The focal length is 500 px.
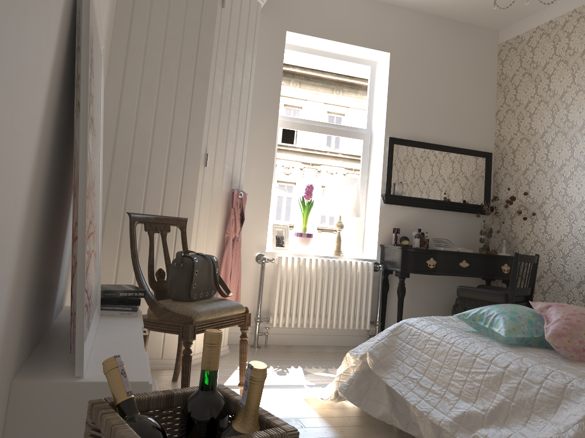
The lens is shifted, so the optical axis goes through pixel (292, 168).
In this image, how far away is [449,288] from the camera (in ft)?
14.3

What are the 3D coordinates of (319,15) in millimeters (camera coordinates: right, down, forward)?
(222, -1281, 4206)

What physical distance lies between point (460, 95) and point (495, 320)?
9.53 feet

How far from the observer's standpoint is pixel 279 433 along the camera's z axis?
2.74ft

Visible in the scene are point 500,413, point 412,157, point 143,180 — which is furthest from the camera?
point 412,157

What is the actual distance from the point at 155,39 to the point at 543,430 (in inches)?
109

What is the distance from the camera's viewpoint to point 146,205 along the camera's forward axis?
9.90ft

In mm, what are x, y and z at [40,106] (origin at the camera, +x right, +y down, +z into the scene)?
(-581, -142, 1162)

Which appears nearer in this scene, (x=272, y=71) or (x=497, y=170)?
(x=272, y=71)

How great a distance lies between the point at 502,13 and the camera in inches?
174

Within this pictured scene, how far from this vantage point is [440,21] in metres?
4.58

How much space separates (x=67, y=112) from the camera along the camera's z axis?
1.59m

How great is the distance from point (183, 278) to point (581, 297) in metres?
2.84

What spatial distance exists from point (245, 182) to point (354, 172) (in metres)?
1.08

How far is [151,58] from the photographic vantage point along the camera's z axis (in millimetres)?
3107

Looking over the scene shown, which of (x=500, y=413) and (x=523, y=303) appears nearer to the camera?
(x=500, y=413)

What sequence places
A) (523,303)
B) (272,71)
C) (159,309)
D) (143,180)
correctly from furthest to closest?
(272,71), (523,303), (143,180), (159,309)

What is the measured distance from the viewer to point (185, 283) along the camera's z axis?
2427mm

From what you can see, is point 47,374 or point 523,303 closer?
point 47,374

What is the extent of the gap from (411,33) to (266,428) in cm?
410

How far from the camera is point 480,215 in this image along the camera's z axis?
14.8 feet

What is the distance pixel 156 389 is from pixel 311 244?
8.76ft

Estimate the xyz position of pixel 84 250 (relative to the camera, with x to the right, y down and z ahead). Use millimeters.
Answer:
(-550, 218, 1335)
